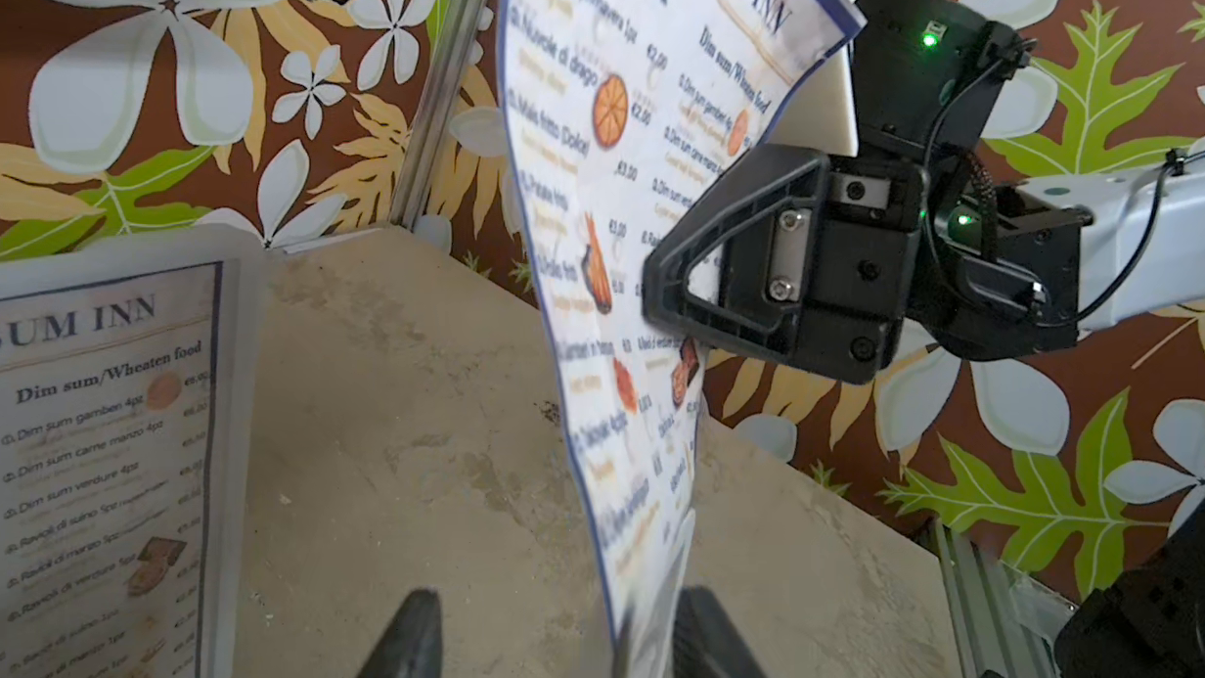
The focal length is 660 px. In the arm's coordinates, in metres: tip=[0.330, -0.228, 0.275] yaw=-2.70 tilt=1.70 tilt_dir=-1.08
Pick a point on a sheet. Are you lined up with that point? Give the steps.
Sheet: at (606, 95)
Going straight down, the gripper lands: below the picture
Offset right in the picture ≈ -0.013 m
Offset up in the picture ≈ 0.067 m
Picture right, in the arm's axes = (cos(yaw), sin(yaw)) = (cos(-2.70), sin(-2.70)) = (-0.904, -0.427)
Picture up, in the arm's axes = (-sin(yaw), cos(yaw)) = (0.427, -0.904)
Move = offset right * picture right + offset up * picture up = -0.013 * (-0.904, -0.427) + 0.067 * (0.427, -0.904) = (0.040, -0.055) m
New position = tip + move = (0.330, -0.228) + (0.040, -0.055) = (0.370, -0.283) m
Length of the move = sqrt(0.040^2 + (-0.055)^2) = 0.068 m
Lined up (within 0.02 m)? 0.068 >= 0.02, so no
